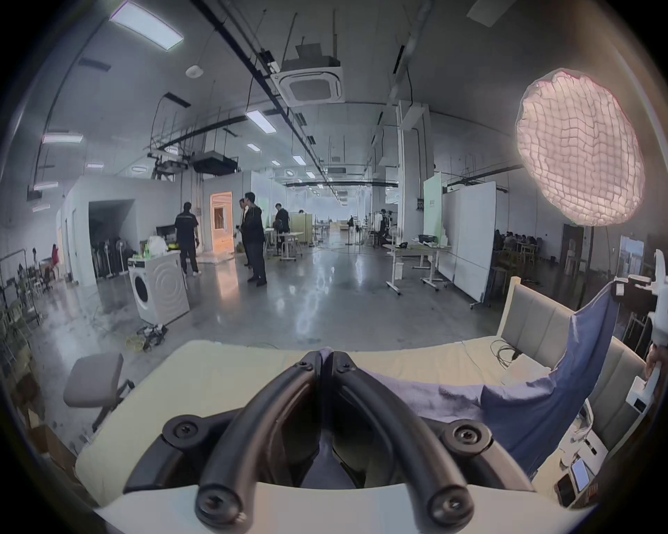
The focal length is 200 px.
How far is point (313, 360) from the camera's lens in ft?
0.309

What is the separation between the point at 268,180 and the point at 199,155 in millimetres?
2791

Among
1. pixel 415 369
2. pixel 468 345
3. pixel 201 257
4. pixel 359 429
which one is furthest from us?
pixel 201 257

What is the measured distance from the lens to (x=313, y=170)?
22.826ft

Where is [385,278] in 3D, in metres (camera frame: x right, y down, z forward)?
(1.016, 0.222, 3.811)

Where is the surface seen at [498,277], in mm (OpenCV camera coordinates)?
(3167, 196, 2954)

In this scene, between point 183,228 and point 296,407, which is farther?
point 183,228

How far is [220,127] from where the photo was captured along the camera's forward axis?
3581 mm

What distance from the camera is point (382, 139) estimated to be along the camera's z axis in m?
5.704

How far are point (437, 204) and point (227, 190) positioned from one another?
22.346 ft

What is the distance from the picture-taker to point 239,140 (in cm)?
565.7

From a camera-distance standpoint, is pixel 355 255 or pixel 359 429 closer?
pixel 359 429

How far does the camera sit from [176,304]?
198.4 centimetres

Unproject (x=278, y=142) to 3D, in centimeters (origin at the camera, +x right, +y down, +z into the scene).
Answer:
(-200.0, -451.3, 600.5)

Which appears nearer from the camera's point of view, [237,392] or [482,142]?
[237,392]

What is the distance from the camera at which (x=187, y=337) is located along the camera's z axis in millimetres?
1646

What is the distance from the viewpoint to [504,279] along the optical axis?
2.868m

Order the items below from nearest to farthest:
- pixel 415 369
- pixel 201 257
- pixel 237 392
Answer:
1. pixel 237 392
2. pixel 415 369
3. pixel 201 257

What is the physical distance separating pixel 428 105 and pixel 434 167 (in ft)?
6.921

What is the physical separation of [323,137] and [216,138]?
3836 millimetres

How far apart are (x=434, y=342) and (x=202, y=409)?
6.282 ft

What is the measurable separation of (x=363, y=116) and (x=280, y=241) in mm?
5012

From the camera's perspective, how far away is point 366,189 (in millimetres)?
6698
